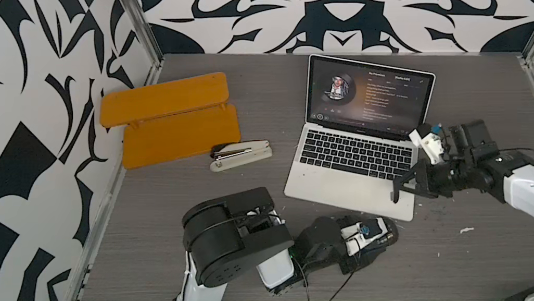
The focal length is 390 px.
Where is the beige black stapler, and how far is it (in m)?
(225, 155), 0.977 m
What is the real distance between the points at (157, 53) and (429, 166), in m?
0.901
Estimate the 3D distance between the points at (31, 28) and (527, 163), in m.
0.914
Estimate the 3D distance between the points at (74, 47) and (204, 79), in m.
0.285
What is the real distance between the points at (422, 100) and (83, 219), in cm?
83.2
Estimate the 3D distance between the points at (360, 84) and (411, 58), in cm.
35.0
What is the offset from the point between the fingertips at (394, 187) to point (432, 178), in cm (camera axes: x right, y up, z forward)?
5.8, 3.5, -7.6
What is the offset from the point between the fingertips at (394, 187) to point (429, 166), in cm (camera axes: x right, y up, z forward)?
5.4, 5.5, -6.9
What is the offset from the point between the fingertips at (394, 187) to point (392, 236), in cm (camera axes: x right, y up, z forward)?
0.0, -11.2, 2.4
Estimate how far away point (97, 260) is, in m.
0.847
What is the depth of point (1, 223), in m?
0.679
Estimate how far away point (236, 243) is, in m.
0.493
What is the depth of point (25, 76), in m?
0.738
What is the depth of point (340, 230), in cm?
71.8
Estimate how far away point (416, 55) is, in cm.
124.5
